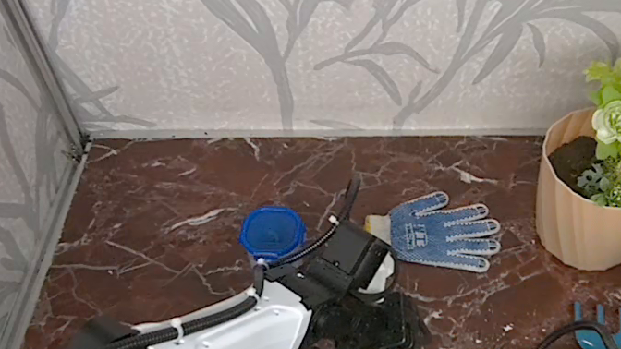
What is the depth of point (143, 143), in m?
1.231
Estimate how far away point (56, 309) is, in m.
1.012
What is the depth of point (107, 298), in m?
1.025
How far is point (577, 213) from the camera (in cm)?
93.6
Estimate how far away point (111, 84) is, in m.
1.186
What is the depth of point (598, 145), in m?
0.884
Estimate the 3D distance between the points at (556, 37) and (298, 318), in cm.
72.5
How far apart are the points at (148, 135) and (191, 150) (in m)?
0.101
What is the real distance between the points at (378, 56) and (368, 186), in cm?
22.2
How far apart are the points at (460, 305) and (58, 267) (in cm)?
62.5
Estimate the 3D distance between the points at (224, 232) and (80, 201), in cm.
25.9
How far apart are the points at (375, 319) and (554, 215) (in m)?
0.337
